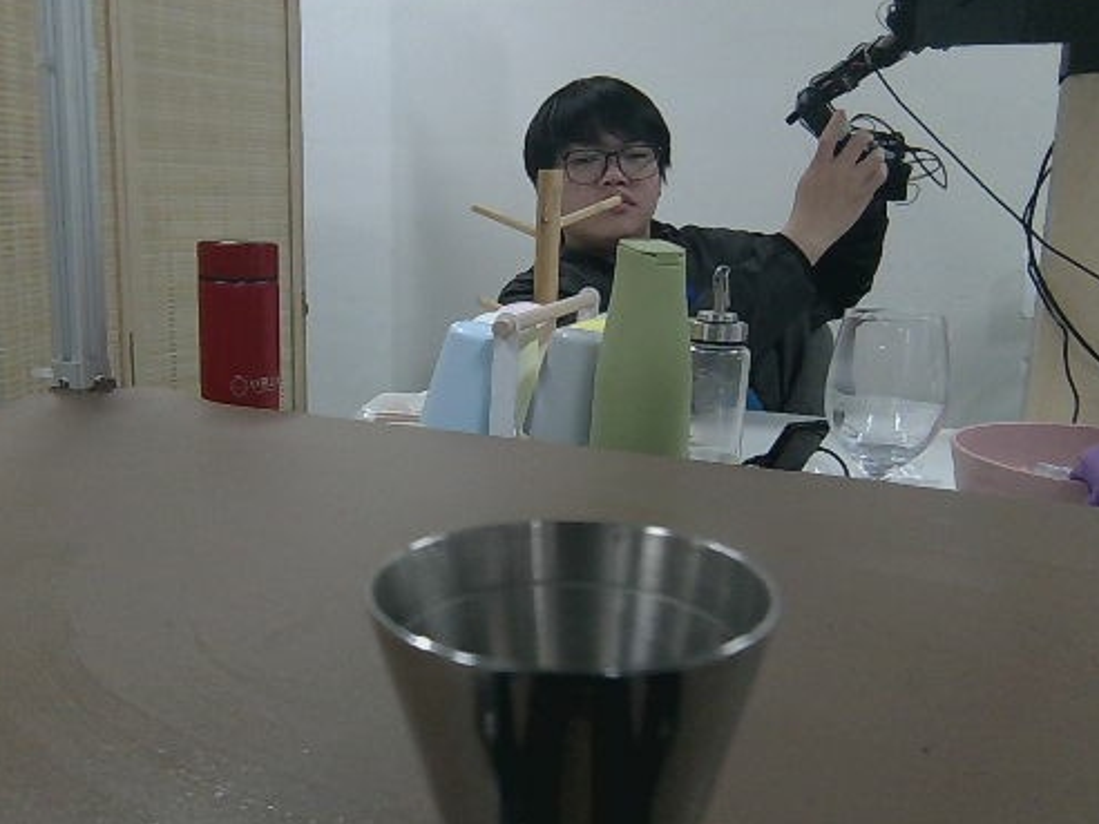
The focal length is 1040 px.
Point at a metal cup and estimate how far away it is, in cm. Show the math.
Pixel: (586, 744)
Edge pixels: (412, 727), (733, 727)
Apparent size = 733 - 412 = 321 px
Actual size ≈ 4.4 cm
Depth = focal length * actual size / apparent size = 1040 * 4.4 / 321 = 14.3 cm
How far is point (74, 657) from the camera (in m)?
0.37
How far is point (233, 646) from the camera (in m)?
0.38
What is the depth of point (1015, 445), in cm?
80.0
